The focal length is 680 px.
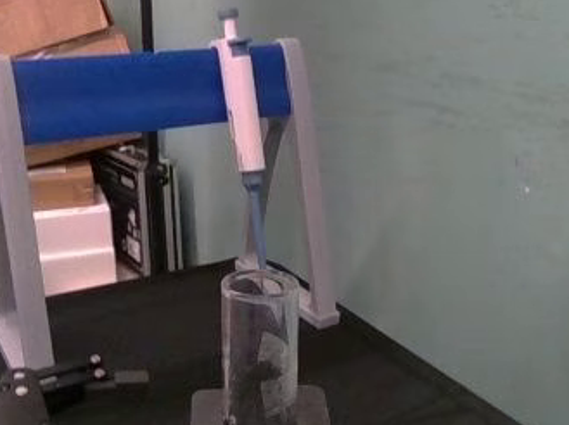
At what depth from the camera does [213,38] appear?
1.477 m

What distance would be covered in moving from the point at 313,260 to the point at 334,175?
20.63 inches

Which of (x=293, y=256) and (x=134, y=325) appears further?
(x=293, y=256)

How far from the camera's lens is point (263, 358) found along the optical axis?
0.505 ft

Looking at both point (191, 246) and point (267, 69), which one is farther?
point (191, 246)

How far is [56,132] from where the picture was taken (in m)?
0.535

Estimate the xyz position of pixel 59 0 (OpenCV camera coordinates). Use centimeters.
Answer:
(-57.7, -54.5, 167.4)

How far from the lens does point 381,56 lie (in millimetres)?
1025

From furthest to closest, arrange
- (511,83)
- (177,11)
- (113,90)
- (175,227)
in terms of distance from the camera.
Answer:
(175,227) → (177,11) → (511,83) → (113,90)

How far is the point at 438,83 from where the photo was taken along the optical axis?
3.084ft

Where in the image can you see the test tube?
(258,384)

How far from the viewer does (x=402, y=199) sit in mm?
1050

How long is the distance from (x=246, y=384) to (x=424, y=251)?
902mm

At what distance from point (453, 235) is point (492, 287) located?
87 millimetres

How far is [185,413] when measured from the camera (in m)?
0.547

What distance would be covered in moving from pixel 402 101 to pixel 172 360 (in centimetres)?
55.7

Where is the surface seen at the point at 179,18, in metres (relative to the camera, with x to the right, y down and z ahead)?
(-0.256, -0.473, 1.614)

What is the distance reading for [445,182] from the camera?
96.8cm
